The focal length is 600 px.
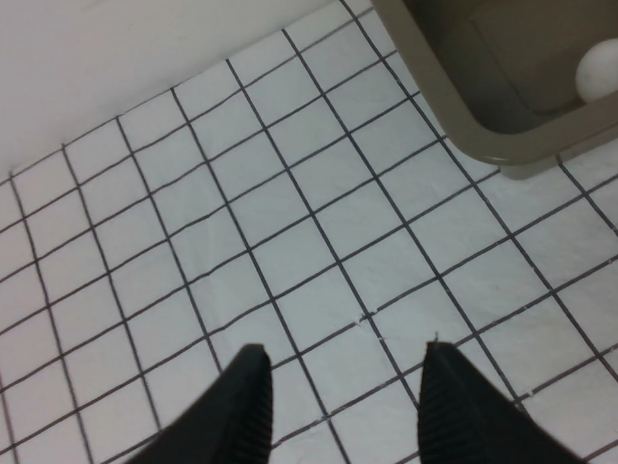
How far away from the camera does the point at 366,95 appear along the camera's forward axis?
40.9 cm

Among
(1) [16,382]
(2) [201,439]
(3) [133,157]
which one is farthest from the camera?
(3) [133,157]

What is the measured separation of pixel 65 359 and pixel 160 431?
88 mm

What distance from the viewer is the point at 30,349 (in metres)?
0.410

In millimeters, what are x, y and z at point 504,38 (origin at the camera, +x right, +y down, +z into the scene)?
(129, -128, 392)

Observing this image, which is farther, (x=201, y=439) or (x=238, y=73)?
(x=238, y=73)

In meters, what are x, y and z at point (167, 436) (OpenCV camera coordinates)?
(-0.019, 0.028, 0.082)

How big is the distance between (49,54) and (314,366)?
0.264 metres

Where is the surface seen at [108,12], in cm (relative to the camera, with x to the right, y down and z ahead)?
(-12.7, -13.9, 38.8)

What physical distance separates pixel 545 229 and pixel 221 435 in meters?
0.297

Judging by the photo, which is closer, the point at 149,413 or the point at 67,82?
the point at 149,413

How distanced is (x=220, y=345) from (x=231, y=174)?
0.392 feet

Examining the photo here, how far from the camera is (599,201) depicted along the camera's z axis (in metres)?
0.335

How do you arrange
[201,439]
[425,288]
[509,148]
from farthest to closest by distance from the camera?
[425,288], [509,148], [201,439]

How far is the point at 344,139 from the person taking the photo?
40.1cm

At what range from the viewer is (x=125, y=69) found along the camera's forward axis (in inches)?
16.96

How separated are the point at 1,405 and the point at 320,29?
1.110 feet

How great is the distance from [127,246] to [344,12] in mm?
230

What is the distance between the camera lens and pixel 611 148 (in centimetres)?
34.4

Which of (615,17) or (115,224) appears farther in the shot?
(115,224)

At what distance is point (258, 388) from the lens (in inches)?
3.84

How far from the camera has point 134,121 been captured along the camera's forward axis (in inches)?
18.11

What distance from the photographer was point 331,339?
35.0 centimetres
